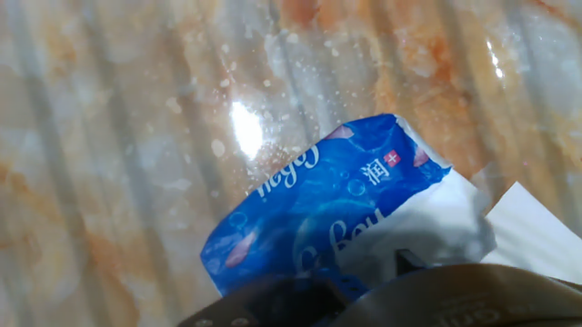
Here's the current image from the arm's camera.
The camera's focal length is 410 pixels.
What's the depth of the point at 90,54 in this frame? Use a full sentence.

The distance between the lens and the point at 90,54 is 265 mm.

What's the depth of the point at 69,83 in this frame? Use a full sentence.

The distance between the lens and the point at 69,83 is 263 mm.

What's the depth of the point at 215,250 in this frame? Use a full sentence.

The distance between the lens and the point at 215,250 is 222 mm.

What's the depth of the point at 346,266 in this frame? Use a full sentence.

The distance between the lens and the point at 346,266 is 228 mm.

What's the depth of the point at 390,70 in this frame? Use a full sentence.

The distance between the lens and the point at 390,70 is 277 mm.

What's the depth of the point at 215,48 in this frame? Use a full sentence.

The distance between the lens and the point at 215,48 is 270 mm.

